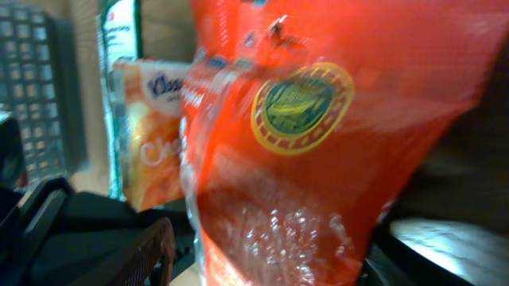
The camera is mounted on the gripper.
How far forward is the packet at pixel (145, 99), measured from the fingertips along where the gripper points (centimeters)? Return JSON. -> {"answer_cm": 4}
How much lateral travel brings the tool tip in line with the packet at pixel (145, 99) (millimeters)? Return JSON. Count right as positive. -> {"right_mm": -49}
